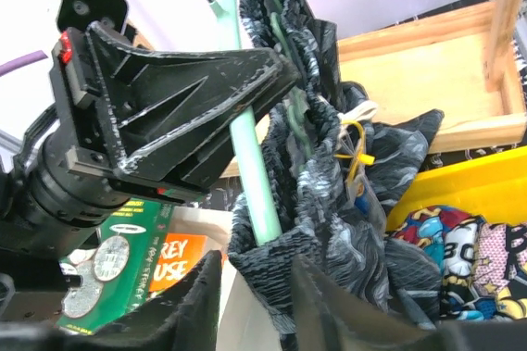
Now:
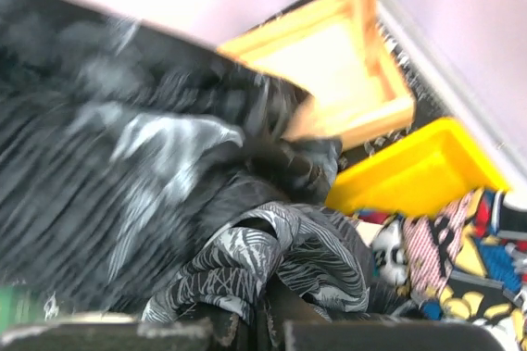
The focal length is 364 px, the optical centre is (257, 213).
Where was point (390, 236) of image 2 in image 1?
[465, 234]
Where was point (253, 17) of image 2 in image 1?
[392, 14]
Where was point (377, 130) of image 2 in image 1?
[481, 140]
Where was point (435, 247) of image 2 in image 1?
[505, 253]
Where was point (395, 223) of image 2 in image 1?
[474, 225]
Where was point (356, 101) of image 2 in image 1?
[468, 111]
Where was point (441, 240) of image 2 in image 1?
[513, 247]
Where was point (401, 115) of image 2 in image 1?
[509, 131]
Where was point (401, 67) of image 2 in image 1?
[525, 87]
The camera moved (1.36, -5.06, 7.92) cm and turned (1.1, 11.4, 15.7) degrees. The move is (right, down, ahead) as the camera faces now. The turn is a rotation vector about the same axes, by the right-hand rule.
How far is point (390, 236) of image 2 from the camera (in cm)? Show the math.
Same point in image 1: (465, 234)
Lens distortion: small
Without the rotation = (465, 234) rotated by (-1.1, -11.4, -15.7) degrees = (377, 196)
Disparity in y = 196 − 236 = -40 px
Pixels from centre = 196 − 213 = -17 px
Depth = (focal length × move down − pixels from centre × move ahead) ÷ disparity = (364 × (-5.06) − (-17) × 7.92) ÷ (-40) = (-1841.84 − (-134.64)) ÷ (-40) = -1707.2 ÷ (-40) = 42.7 cm
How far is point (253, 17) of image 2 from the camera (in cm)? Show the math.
Same point in image 1: (392, 14)
Lens distortion: small
Without the rotation = (392, 14) rotated by (-1.1, -11.4, -15.7) degrees = (260, 12)
Disparity in x = 260 − 253 = 7 px, too small to triangulate
Estimated depth ≈ 63.9 cm
